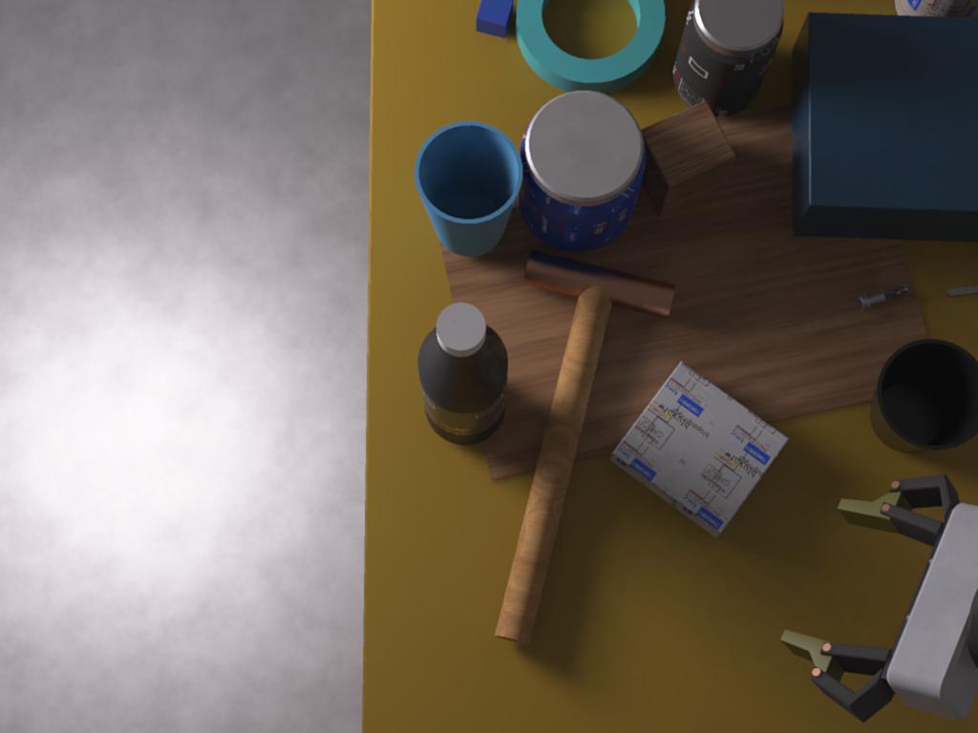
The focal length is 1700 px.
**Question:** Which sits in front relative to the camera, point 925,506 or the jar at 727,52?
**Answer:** point 925,506

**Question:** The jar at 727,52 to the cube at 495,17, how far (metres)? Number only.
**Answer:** 0.20

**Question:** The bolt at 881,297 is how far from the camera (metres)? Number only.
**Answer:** 1.27

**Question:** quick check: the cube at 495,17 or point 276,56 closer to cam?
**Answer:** cube at 495,17

